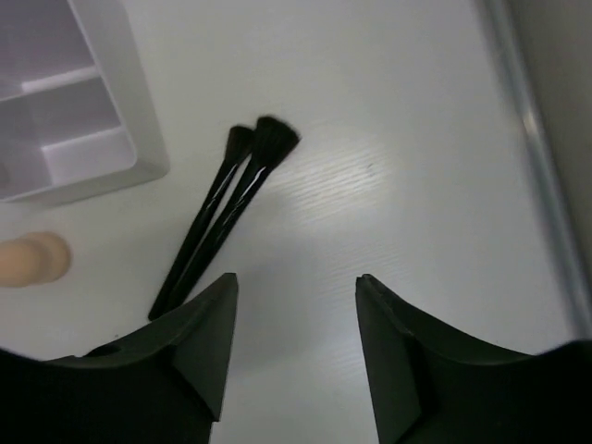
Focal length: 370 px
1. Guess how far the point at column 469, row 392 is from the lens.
2.0 in
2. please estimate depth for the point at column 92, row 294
11.4 in
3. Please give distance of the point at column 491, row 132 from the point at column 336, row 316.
8.0 in
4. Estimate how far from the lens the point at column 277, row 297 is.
11.8 in
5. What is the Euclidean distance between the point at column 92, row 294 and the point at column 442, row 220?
11.5 in
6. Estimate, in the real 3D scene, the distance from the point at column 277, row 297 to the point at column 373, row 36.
9.0 in
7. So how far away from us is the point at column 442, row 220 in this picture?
12.1 in
